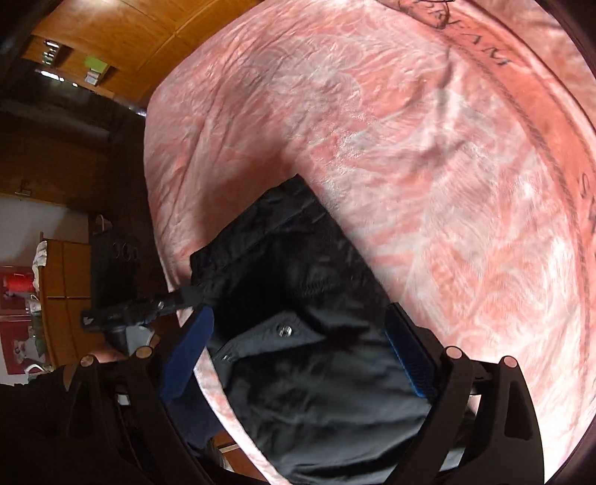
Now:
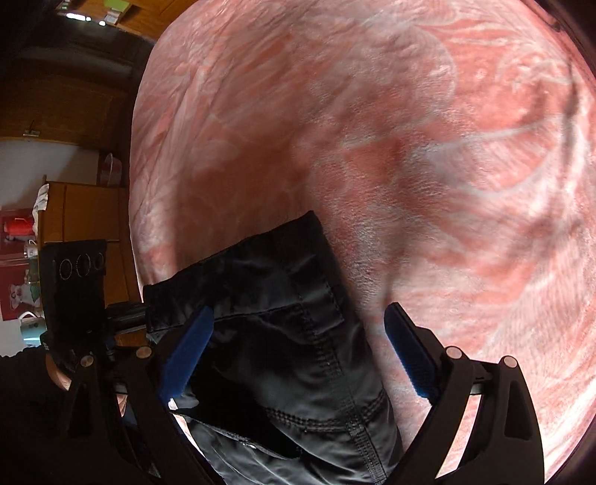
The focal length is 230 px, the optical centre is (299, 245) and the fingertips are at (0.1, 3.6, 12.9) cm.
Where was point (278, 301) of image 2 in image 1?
[290, 213]
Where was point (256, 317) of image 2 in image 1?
[278, 229]
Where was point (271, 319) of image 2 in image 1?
[288, 224]
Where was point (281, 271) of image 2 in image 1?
[289, 197]
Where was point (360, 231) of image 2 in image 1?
[326, 185]
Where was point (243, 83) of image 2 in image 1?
[244, 125]
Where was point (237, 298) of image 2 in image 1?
[266, 223]
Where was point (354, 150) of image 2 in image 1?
[314, 147]
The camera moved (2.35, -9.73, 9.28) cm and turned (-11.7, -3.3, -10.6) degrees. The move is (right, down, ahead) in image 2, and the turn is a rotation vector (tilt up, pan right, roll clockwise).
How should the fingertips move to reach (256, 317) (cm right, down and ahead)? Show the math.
In image 1: (278, 229)
Lens distortion: small
With the camera's turn undone = (278, 229) rotated by (11.7, 3.3, 10.6) degrees = (299, 178)
Disparity in y = 178 − 317 = -139 px
Pixels from centre = 178 − 245 = -67 px
Depth = (focal length × move down − pixels from centre × move ahead) ÷ disparity = (230 × (-9.73) − (-67) × 9.28) ÷ (-139) = (-2237.9 − (-621.76)) ÷ (-139) = -1616.14 ÷ (-139) = 11.6 cm
Right of the camera ≈ -2.3 cm
Down from the camera ≈ 3.9 cm
Offset = (right, down, depth) − fingertips = (-2.3, 3.9, 11.6) − (0.1, 3.6, 12.9) = (-2.4, 0.3, -1.3) cm
Between the fingers? maybe
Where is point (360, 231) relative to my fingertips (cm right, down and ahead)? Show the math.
In image 1: (326, 185)
Lens distortion: small
With the camera's turn undone = (326, 185) rotated by (11.7, 3.3, 10.6) degrees = (358, 139)
Disparity in y = 139 − 231 = -92 px
Pixels from centre = 139 − 245 = -106 px
Depth = (focal length × move down − pixels from centre × move ahead) ÷ disparity = (230 × (-9.73) − (-106) × 9.28) ÷ (-92) = (-2237.9 − (-983.68)) ÷ (-92) = -1254.22 ÷ (-92) = 13.6 cm
Right of the camera ≈ 3.8 cm
Down from the camera ≈ -0.9 cm
Offset = (right, down, depth) − fingertips = (3.8, -0.9, 13.6) − (0.1, 3.6, 12.9) = (3.7, -4.5, 0.7) cm
Between the fingers? no
